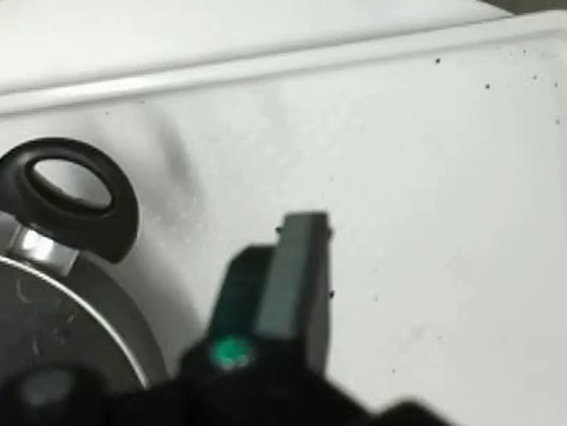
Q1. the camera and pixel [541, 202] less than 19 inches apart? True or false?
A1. false

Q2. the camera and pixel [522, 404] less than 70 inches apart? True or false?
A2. true

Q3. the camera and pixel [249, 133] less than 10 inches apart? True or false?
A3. false

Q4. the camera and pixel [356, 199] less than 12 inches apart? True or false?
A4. false

